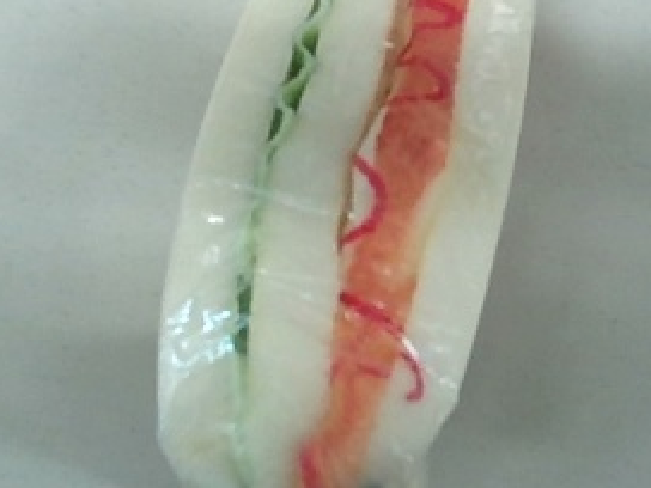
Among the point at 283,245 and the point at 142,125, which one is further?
the point at 142,125

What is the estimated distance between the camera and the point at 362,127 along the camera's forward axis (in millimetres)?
135

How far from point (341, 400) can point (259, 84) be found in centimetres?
4.9

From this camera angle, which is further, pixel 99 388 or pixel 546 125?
pixel 99 388

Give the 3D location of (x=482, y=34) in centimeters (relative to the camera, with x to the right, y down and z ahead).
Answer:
(2.5, -3.3, 14.3)

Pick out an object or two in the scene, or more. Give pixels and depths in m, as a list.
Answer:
- sandwich (348, 269): 0.127 m

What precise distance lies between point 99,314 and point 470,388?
9.4cm

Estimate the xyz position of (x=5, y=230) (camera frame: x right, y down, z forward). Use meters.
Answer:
(-0.076, -0.004, 0.228)

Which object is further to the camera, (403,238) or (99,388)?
(99,388)

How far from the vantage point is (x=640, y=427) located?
0.774ft

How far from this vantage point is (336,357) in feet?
0.400

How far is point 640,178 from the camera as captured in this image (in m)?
0.212

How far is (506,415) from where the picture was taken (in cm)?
23.7

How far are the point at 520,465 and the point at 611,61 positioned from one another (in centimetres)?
10.6

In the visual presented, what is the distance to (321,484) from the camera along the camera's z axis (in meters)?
0.117

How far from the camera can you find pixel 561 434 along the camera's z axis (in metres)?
0.238

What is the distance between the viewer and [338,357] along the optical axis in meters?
0.122

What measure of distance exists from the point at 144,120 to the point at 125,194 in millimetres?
19
